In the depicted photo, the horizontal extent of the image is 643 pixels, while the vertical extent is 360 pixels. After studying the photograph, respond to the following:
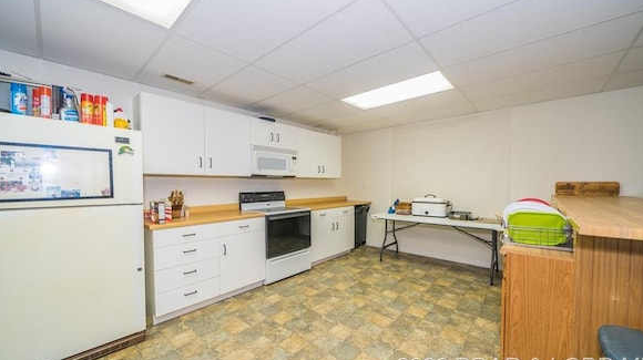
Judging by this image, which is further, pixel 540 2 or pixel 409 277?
pixel 409 277

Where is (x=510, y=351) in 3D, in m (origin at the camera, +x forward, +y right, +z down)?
(1.47, 1.20, 1.09)

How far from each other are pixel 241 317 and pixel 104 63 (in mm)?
2573

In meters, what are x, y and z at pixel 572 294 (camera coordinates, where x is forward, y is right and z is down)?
(1.34, 1.45, 0.66)

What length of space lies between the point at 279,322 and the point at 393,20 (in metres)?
2.54

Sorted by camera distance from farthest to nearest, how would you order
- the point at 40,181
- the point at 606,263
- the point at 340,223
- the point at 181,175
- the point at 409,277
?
1. the point at 340,223
2. the point at 409,277
3. the point at 181,175
4. the point at 40,181
5. the point at 606,263

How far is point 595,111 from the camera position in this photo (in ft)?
8.82

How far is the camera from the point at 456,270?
3.34m

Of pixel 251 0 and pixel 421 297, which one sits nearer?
pixel 251 0

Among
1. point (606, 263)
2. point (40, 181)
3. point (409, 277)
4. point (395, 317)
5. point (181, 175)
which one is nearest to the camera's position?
point (606, 263)

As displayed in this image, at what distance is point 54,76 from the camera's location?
7.05ft

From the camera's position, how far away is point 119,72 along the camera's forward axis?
2.34m

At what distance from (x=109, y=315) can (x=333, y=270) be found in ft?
7.84

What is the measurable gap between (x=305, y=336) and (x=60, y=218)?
1.96m

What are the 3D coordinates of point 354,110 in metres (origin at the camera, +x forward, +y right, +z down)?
(3.43, 0.47, -0.99)

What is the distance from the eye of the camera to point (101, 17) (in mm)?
1546

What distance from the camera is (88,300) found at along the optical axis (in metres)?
1.75

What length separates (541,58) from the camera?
6.30 feet

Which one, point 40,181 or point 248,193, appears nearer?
point 40,181

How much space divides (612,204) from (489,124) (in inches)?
72.2

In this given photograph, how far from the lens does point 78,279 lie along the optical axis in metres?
1.72

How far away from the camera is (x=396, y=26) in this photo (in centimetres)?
158

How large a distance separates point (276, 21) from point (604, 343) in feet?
7.82
